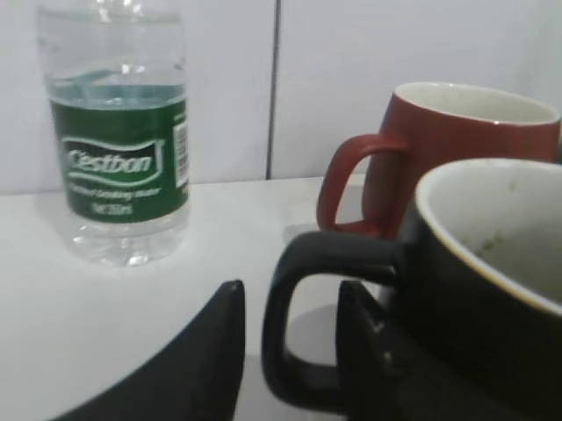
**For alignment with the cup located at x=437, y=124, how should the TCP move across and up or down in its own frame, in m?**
right: 0.067 m / up: 0.033 m

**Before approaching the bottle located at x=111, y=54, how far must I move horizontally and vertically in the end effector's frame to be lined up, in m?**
left: 0.071 m / up: 0.063 m

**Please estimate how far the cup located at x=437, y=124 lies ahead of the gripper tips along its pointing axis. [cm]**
approximately 9.1 cm

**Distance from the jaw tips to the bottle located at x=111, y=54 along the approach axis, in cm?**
approximately 8.2 cm

